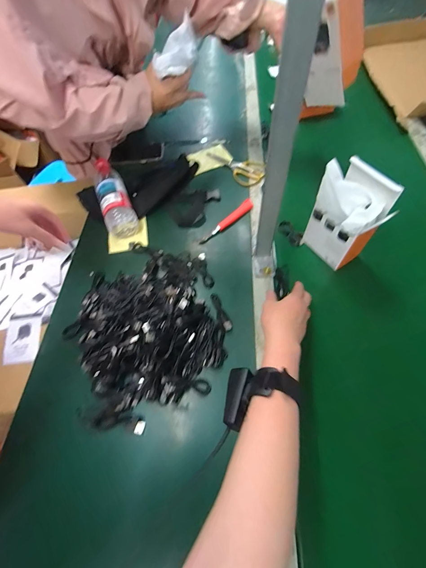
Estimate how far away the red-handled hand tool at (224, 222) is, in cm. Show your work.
Edge pixels: (202, 245), (252, 201)
Actual size across the line of sight ≈ 14.9 cm
Size in pixels = √((252 - 202)² + (245 - 201)²) = 67 px
Focal length ≈ 260 px
Distance = focal length × actual size / size in pixels = 260 × 14.9 / 67 = 57.8 cm
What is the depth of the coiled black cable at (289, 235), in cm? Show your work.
Edge pixels: (279, 224), (300, 245)
Actual size across the line of sight ≈ 6.5 cm
Size in pixels = √((300 - 279)² + (245 - 224)²) = 30 px
Distance = focal length × actual size / size in pixels = 260 × 6.5 / 30 = 56.3 cm
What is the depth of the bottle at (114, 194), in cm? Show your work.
Edge pixels: (97, 159), (129, 237)
Actual size across the line of sight ≈ 19.9 cm
Size in pixels = √((129 - 97)² + (237 - 159)²) = 84 px
Distance = focal length × actual size / size in pixels = 260 × 19.9 / 84 = 61.6 cm
